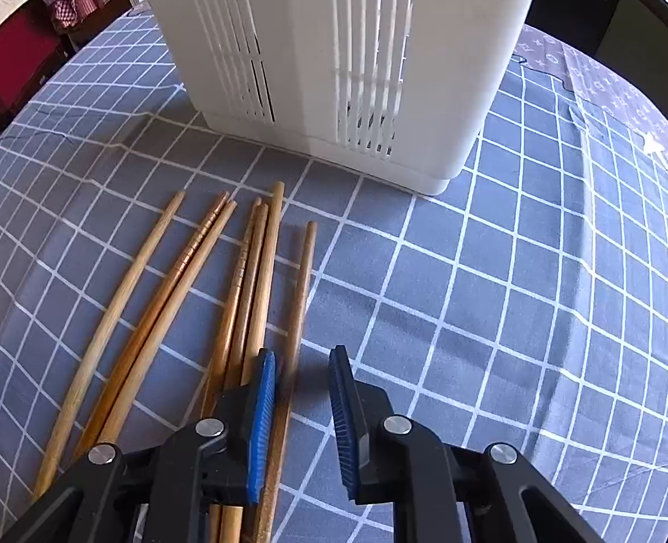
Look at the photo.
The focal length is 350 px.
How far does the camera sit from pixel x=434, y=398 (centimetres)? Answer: approx. 12.5 centimetres
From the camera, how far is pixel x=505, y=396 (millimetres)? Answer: approx. 124 millimetres
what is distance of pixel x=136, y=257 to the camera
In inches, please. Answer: approx. 5.8 inches
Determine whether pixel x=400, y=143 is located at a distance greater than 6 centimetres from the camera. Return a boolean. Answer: true
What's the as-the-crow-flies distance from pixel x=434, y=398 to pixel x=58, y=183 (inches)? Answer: approx. 9.5 inches
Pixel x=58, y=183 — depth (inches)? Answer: approx. 6.6 inches
